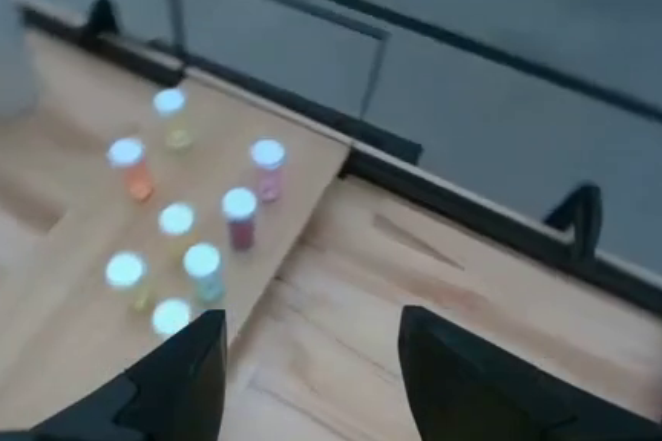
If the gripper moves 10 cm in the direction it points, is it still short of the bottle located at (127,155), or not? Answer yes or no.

yes

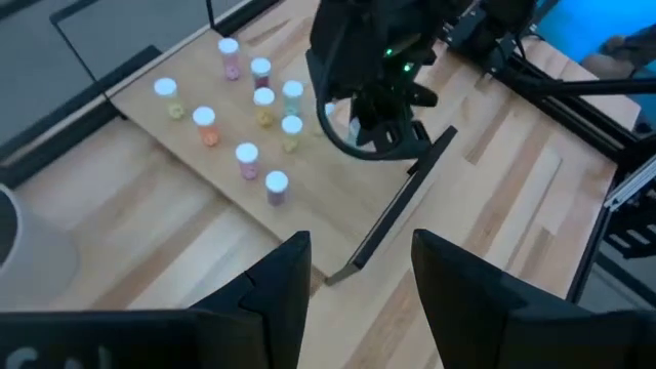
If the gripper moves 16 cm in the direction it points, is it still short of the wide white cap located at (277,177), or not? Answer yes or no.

yes

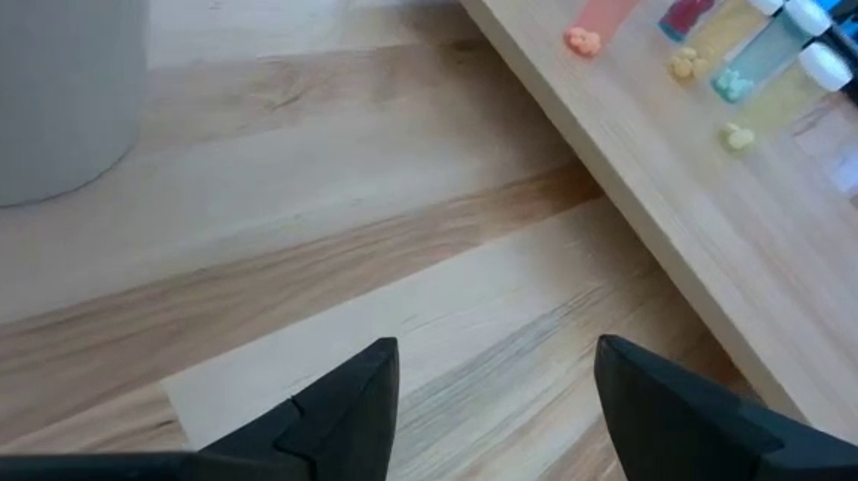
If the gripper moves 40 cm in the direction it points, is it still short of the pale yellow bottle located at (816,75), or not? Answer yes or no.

no

